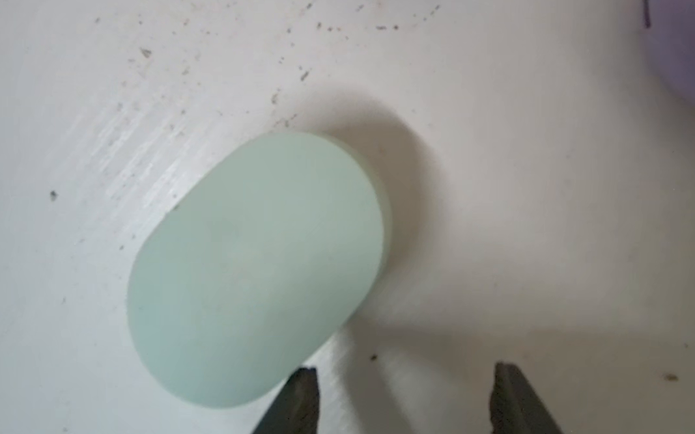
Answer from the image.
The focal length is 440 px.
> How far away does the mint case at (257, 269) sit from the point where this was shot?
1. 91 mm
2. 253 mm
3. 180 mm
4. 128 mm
1
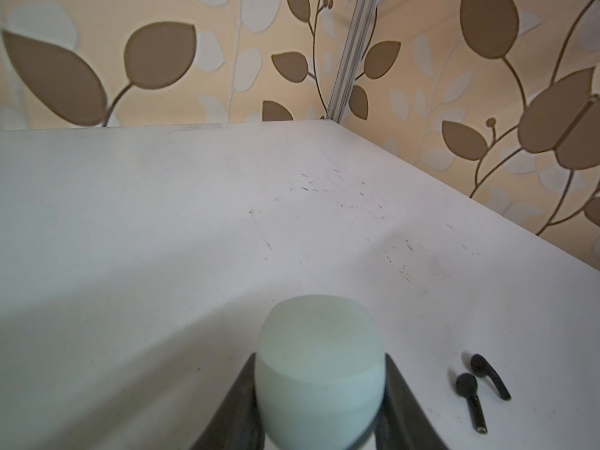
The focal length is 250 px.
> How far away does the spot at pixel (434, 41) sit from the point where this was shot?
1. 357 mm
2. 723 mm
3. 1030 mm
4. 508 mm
4
